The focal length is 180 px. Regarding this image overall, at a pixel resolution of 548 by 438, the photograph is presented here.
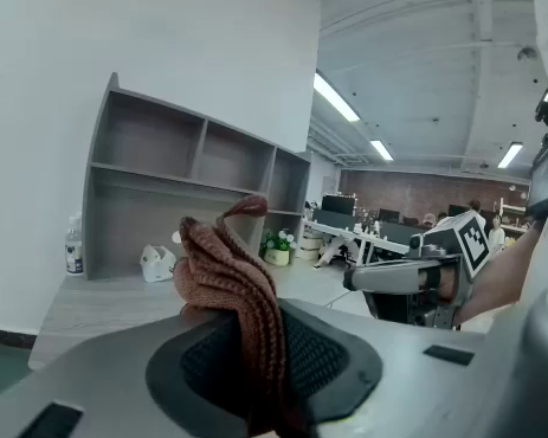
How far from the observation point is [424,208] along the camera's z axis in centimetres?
389.5

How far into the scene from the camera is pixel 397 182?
4350mm

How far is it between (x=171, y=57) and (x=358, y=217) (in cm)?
294.5

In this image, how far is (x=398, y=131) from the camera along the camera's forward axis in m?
3.083

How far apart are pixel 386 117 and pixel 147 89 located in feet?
12.089

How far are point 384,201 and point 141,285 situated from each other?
5430 millimetres

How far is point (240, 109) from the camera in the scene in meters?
0.728

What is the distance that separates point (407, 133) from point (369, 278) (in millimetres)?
4323

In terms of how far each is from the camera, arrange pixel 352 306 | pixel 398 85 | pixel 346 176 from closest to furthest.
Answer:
1. pixel 352 306
2. pixel 398 85
3. pixel 346 176

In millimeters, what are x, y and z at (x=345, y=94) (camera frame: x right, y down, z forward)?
(1154, -1956, 2370)

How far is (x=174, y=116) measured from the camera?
0.499 m

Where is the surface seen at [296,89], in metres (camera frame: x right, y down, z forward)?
(0.144, -0.770, 0.914)

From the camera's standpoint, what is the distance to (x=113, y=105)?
14.94 inches

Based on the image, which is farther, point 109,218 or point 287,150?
point 287,150

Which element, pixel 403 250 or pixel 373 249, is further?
pixel 373 249

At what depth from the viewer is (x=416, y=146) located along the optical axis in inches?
134.51

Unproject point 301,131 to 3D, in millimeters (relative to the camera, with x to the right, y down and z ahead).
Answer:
(169, -522, 1000)

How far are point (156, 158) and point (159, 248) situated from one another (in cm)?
33.0

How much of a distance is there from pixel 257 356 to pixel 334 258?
3.700 metres

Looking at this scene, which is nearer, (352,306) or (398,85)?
(352,306)

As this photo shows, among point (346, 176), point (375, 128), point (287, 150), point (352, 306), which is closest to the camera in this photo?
point (352, 306)

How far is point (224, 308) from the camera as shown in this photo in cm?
8.6

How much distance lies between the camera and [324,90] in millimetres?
1813
